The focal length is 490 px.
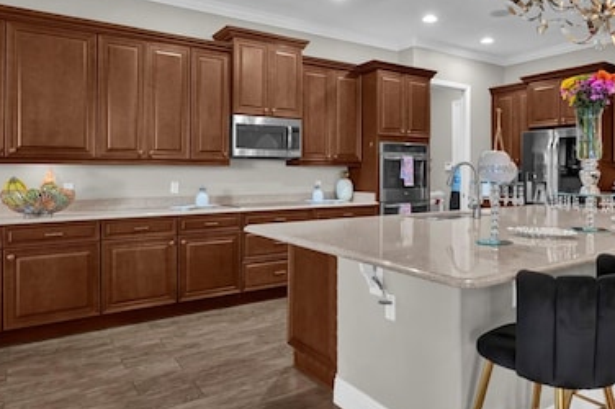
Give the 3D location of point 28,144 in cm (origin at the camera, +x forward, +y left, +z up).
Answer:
(411, 215, 48)

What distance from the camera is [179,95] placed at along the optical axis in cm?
469

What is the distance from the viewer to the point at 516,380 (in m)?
2.12

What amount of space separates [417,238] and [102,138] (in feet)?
10.4

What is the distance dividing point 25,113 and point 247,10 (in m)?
2.35

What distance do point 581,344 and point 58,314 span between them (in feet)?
12.2

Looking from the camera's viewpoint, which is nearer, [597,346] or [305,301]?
[597,346]

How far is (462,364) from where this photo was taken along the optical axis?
1942mm

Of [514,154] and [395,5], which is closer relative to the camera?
[395,5]

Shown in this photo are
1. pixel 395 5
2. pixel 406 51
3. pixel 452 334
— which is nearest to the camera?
pixel 452 334

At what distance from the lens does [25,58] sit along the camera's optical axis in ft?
13.3

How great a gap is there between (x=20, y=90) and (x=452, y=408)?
387cm

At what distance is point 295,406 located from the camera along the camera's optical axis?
8.86 ft

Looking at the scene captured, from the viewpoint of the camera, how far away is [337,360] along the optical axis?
273 cm

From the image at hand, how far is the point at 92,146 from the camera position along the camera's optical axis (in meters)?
4.36

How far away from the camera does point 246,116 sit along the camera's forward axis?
4979mm

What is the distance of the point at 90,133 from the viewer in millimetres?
4348

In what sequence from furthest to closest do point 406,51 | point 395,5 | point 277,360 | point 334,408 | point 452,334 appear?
point 406,51, point 395,5, point 277,360, point 334,408, point 452,334

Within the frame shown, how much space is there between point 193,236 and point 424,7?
3268mm

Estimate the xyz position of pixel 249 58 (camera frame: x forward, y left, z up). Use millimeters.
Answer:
(4933, 565, 1477)

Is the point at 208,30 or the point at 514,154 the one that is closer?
the point at 208,30

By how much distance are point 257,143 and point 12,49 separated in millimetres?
2117

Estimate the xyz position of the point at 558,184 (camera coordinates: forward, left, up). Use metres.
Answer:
(6.05, -3.29, 0.26)
